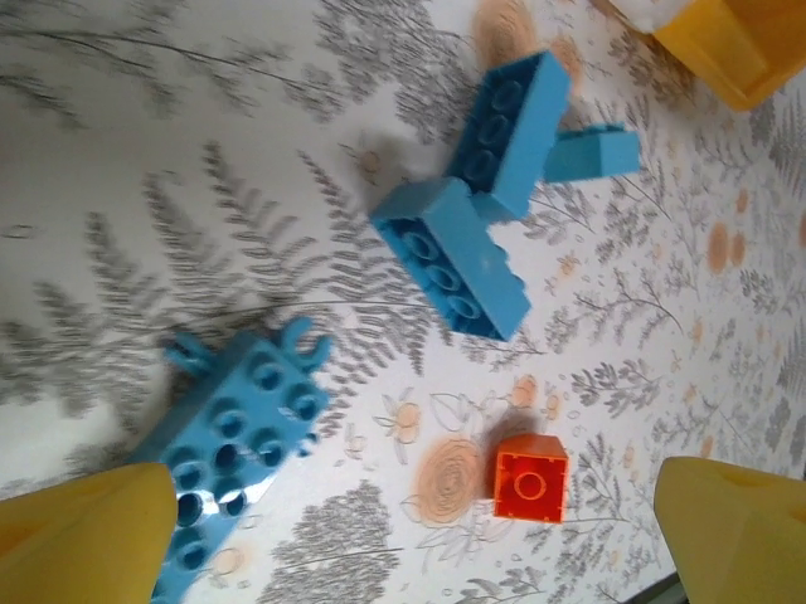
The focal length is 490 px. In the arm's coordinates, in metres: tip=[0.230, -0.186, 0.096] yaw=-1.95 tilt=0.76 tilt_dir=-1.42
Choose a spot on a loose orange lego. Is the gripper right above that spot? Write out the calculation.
Loose orange lego: at (528, 478)
Where the gripper would land: (277, 406)
Gap right in the picture ≈ 0.118 m
Gap up in the picture ≈ -0.059 m
Picture right, in the arm's axes = (cos(yaw), sin(yaw)) = (cos(-1.95), sin(-1.95)) = (-0.370, -0.929)
Picture up, in the arm's axes = (-sin(yaw), cos(yaw)) = (0.929, -0.370)
Move = gap right × picture right + gap up × picture up = 0.118 × (-0.370, -0.929) + (-0.059) × (0.929, -0.370) = (-0.098, -0.088) m
Goal = tip + move = (0.230, -0.186) + (-0.098, -0.088) = (0.132, -0.274) m
Distance to move = √((-0.098)² + (-0.088)²) = 0.132 m
Lined up (within 0.02 m)? 0.132 ≥ 0.02, so no
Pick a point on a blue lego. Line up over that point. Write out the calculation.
Blue lego: at (238, 439)
Where the gripper would land: (277, 406)
Gap right in the picture ≈ -0.013 m
Gap up in the picture ≈ -0.006 m
Picture right, in the arm's axes = (cos(yaw), sin(yaw)) = (cos(-1.95), sin(-1.95)) = (-0.370, -0.929)
Picture up, in the arm's axes = (-sin(yaw), cos(yaw)) = (0.929, -0.370)
Move = gap right × picture right + gap up × picture up = -0.013 × (-0.370, -0.929) + (-0.006) × (0.929, -0.370) = (-0.001, 0.014) m
Goal = tip + move = (0.230, -0.186) + (-0.001, 0.014) = (0.229, -0.172) m
Distance to move = √((-0.001)² + 0.014²) = 0.014 m
Lined up already (within 0.02 m)? 0.014 < 0.02, so yes
